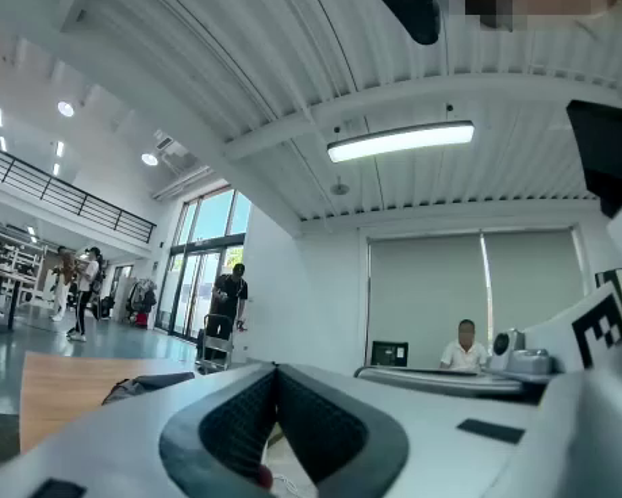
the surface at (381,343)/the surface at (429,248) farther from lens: surface at (429,248)
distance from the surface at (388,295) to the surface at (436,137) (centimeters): 218
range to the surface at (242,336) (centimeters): 334
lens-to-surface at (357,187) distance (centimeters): 268
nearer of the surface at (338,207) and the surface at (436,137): surface at (436,137)
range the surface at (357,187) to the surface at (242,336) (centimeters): 310
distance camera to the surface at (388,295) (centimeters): 296
